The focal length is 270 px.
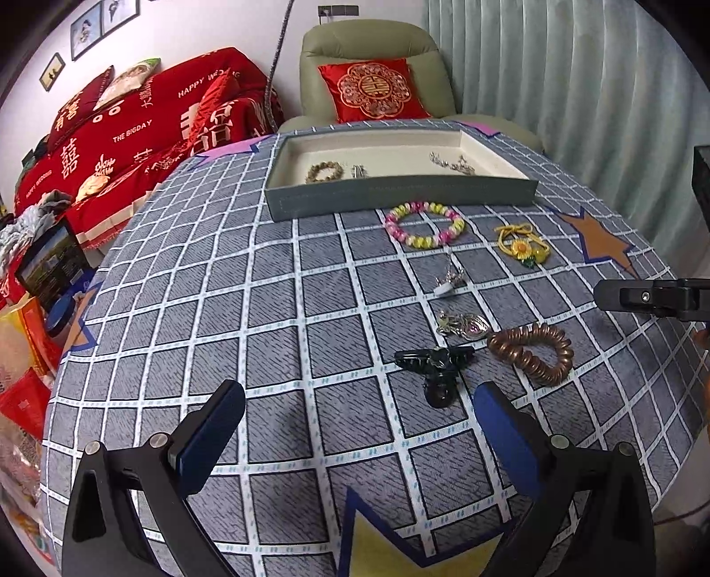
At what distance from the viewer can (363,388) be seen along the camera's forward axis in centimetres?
13.8

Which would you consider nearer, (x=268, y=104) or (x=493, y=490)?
(x=493, y=490)

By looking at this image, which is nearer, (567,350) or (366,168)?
(567,350)

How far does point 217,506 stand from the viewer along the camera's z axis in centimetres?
9.4

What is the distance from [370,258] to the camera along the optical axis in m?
0.20

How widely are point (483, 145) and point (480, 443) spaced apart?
38.9cm

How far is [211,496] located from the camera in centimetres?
9.7

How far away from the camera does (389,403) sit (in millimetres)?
133

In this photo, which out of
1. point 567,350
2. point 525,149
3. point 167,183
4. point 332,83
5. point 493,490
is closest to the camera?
point 493,490

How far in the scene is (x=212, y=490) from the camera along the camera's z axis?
10.0 cm

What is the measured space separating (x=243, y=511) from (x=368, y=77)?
132.4cm

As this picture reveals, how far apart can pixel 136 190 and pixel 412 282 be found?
1.20 metres

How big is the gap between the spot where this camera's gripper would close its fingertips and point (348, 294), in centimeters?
6.6

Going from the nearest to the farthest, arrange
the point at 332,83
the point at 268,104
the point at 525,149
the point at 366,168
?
the point at 366,168
the point at 525,149
the point at 268,104
the point at 332,83

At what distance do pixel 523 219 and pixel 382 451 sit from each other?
0.839 feet

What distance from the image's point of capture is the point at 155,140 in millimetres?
1027

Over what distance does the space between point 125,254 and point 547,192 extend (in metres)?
0.56

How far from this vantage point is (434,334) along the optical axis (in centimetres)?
15.8

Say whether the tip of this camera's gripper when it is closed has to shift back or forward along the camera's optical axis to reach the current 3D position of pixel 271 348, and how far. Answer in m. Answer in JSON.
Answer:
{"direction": "forward", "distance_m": 0.025}

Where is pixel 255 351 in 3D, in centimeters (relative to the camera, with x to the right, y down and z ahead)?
(-6.2, 2.9, 15.5)

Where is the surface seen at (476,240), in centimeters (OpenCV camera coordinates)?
(10.1, -5.4, 21.5)

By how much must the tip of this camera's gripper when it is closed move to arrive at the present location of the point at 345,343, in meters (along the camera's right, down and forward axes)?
(-0.007, -0.012, 0.027)

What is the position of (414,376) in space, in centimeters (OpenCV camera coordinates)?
(3.0, 3.9, 14.2)

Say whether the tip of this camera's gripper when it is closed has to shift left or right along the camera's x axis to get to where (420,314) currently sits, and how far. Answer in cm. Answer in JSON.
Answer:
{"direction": "right", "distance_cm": 3.9}

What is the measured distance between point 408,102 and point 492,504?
50.01 inches

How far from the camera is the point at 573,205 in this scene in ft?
0.91

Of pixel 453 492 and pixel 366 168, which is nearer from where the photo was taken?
pixel 453 492
